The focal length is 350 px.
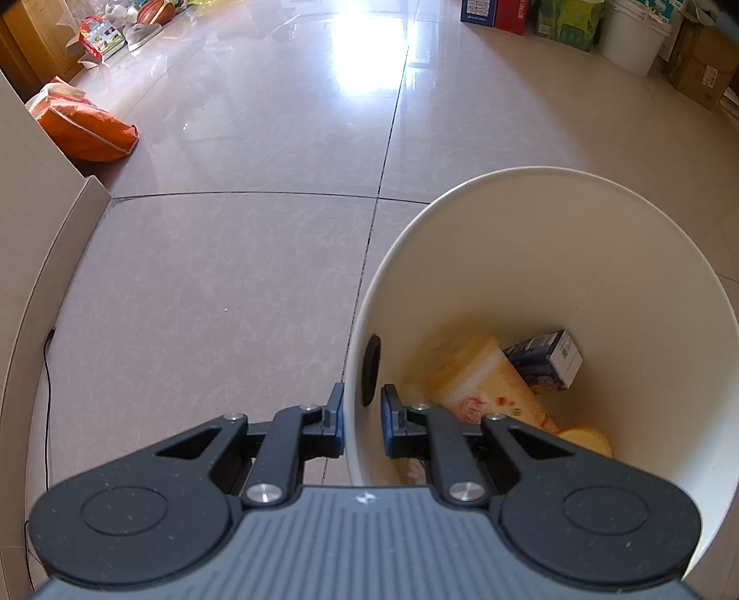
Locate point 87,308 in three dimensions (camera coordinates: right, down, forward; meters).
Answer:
(-0.443, -0.007, 0.419)

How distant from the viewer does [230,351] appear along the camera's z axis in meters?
0.383

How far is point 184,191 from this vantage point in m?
0.488

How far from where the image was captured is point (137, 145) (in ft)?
1.846

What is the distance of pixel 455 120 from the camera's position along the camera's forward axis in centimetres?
53.6

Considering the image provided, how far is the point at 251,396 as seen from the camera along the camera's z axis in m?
0.362

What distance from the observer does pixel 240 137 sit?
532mm

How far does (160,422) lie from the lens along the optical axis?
0.352 meters

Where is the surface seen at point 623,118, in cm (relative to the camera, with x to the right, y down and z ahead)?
(64.7, -48.9, 58.0)

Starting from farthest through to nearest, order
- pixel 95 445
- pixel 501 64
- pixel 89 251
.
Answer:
pixel 501 64
pixel 89 251
pixel 95 445

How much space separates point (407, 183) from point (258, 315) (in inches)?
10.89

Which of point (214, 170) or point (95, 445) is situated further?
point (214, 170)

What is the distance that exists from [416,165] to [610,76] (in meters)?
0.857

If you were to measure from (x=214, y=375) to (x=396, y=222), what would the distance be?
0.975ft

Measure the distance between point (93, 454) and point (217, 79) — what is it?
821 millimetres

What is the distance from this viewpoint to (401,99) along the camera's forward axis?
0.562 meters

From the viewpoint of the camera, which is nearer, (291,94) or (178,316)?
(178,316)

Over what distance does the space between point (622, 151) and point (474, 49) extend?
45.1cm

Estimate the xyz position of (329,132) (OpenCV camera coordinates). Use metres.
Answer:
(-0.061, -0.302, 0.523)

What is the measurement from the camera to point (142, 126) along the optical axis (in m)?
0.591

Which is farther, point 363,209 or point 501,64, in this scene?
point 501,64

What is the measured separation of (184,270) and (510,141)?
565mm

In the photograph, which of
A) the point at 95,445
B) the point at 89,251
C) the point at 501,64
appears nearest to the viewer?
the point at 95,445
